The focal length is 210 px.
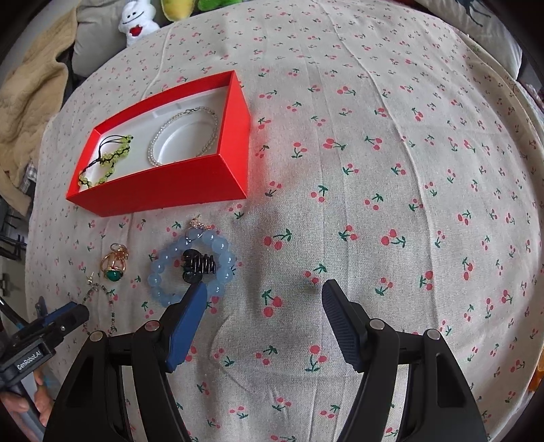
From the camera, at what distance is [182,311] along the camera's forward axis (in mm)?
83

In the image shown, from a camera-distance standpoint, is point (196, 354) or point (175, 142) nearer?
point (196, 354)

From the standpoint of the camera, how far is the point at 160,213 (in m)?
0.17

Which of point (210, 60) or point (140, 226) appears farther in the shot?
point (210, 60)

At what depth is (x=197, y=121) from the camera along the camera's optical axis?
14.7 centimetres

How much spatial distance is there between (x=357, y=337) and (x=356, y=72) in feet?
0.81

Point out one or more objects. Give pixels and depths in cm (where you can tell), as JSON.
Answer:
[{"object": "green bead bracelet", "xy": [108, 160]}, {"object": "pale cotton sheet", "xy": [390, 163], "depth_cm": 13.5}, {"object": "fine pearl strand", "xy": [183, 133]}, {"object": "open red box", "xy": [163, 190], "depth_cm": 13.8}]

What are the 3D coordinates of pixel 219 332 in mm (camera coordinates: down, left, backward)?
(70, 32, -128)

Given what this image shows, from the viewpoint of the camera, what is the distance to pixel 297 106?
16.9cm

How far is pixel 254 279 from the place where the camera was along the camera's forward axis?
13.5 cm

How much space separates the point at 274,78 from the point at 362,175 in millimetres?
144

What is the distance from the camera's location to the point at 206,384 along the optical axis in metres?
0.11

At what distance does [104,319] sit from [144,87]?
0.33 meters

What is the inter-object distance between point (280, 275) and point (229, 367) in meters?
0.07

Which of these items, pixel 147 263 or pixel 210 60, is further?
pixel 210 60

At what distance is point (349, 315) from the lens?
7.9 cm

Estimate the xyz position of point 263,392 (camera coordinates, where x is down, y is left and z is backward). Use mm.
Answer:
(104, 2, -103)

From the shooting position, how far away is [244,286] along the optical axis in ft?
0.45
